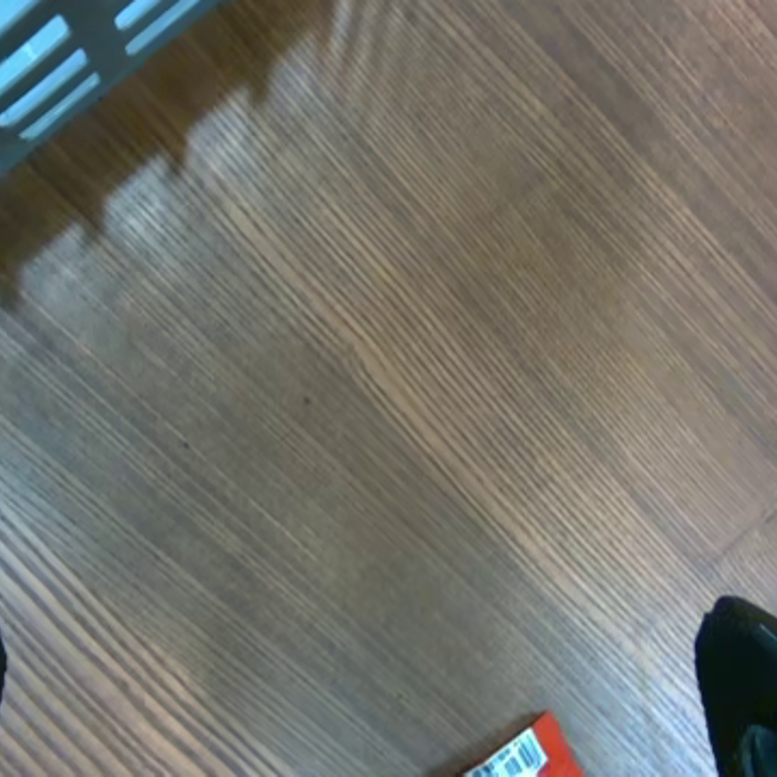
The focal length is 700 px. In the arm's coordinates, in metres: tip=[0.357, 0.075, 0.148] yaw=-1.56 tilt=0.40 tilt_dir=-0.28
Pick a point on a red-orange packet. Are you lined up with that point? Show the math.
Red-orange packet: pixel (540, 743)
Where the gripper would land: (299, 449)
Offset right in the picture ~ 0.096 m
Offset up in the picture ~ -0.118 m
Picture right, in the arm's axes = (cos(yaw), sin(yaw)) = (cos(-1.56), sin(-1.56)) = (0.011, -1.000)
Picture up, in the arm's axes = (-sin(yaw), cos(yaw)) = (1.000, 0.011)
Move = offset right * picture right + offset up * picture up = 0.096 * (0.011, -1.000) + (-0.118) * (1.000, 0.011) = (-0.117, -0.097) m
New position = tip + move = (0.357, 0.075) + (-0.117, -0.097) = (0.240, -0.022) m
Length of the move = sqrt((-0.117)**2 + (-0.097)**2) = 0.152 m
Lined up (within 0.02 m)? 0.152 >= 0.02, so no
